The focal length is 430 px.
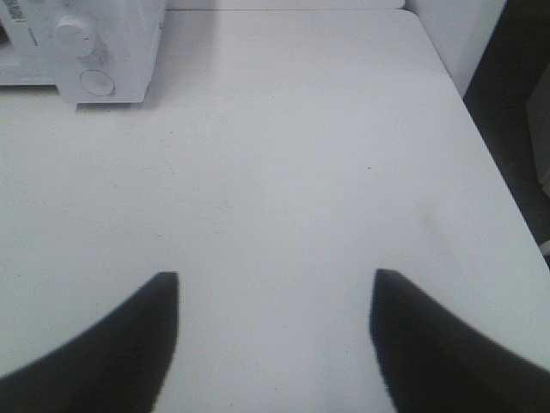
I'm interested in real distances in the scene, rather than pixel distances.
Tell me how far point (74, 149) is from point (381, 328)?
46.4 cm

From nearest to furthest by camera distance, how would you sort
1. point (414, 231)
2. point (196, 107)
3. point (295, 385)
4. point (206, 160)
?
1. point (295, 385)
2. point (414, 231)
3. point (206, 160)
4. point (196, 107)

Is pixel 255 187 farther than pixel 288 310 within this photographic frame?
Yes

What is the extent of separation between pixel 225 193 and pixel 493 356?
390mm

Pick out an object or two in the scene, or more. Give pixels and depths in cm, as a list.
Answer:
- dark drop-off (516,129): 168.0 cm

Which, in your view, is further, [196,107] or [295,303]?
[196,107]

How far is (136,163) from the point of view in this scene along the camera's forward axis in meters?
0.479

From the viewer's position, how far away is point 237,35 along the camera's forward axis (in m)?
0.657

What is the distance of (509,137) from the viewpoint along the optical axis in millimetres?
1648

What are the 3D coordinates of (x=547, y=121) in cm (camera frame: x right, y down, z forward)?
(97.5, -24.6, 155.3)

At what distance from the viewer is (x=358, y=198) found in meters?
0.456

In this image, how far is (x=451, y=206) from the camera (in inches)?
17.87

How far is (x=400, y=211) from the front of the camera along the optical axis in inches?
17.57

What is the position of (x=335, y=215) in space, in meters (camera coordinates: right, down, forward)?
(0.062, 0.026, 0.440)

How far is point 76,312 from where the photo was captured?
36.8cm

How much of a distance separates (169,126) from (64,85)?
0.398 feet

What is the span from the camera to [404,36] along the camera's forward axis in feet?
2.197

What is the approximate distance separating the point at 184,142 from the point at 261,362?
267 mm
